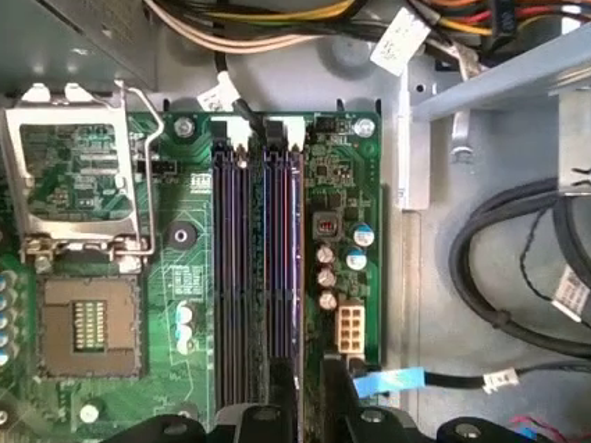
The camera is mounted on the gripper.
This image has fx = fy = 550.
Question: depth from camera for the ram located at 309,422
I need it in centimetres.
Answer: Its depth is about 22.5 centimetres.

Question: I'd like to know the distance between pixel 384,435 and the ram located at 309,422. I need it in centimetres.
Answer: ~12.4 centimetres

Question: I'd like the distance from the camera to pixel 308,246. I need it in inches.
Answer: About 8.4 inches.

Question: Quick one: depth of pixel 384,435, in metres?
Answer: Roughly 0.108 metres from the viewpoint.

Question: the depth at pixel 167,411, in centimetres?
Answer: Estimated at 22.6 centimetres.

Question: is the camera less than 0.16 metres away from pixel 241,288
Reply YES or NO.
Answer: NO

